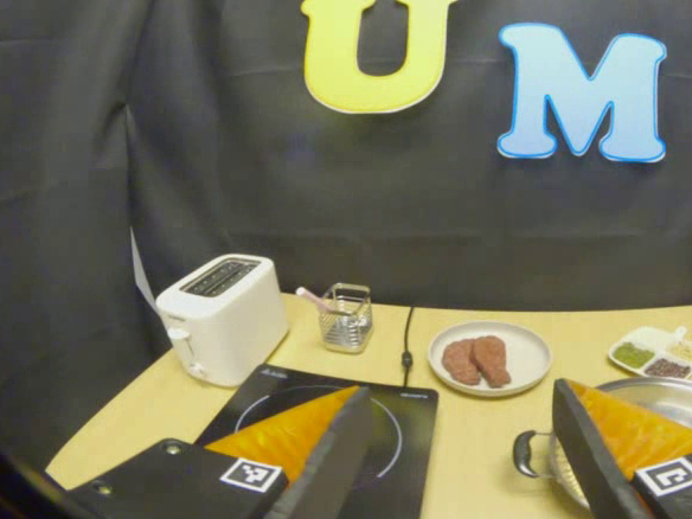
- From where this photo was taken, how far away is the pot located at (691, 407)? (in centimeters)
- 32.8 centimeters
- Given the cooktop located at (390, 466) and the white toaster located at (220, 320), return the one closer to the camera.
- The cooktop
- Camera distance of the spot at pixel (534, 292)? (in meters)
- 0.802 meters
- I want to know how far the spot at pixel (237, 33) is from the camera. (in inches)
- 30.2 inches
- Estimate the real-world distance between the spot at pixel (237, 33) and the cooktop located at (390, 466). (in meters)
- 1.023 meters
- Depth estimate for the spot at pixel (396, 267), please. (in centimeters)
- 88.3 centimeters
